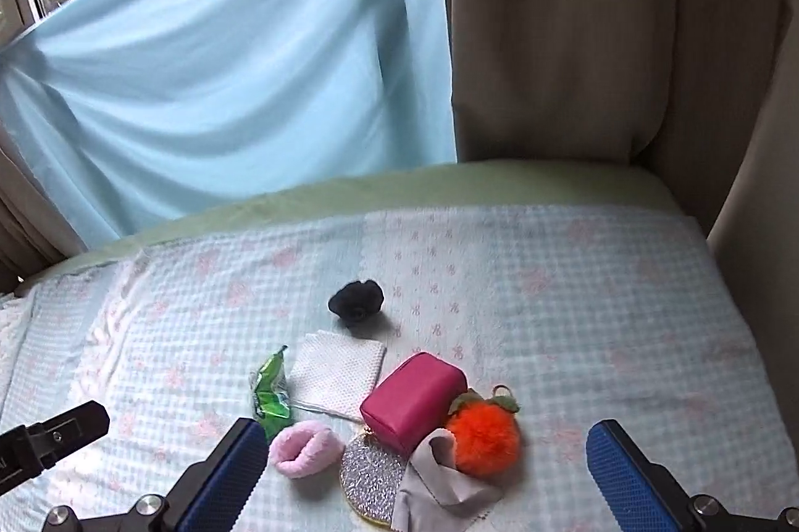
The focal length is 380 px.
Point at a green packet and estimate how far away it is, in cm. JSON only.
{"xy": [270, 402], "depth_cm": 39.5}
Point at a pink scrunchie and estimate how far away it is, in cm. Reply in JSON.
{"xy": [305, 447], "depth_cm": 36.6}
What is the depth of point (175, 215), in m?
0.94
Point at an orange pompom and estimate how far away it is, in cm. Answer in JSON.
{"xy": [486, 435], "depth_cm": 33.5}
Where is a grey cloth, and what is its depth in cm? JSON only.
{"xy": [439, 502], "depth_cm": 34.1}
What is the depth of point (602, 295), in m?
0.45
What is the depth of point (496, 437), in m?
0.33
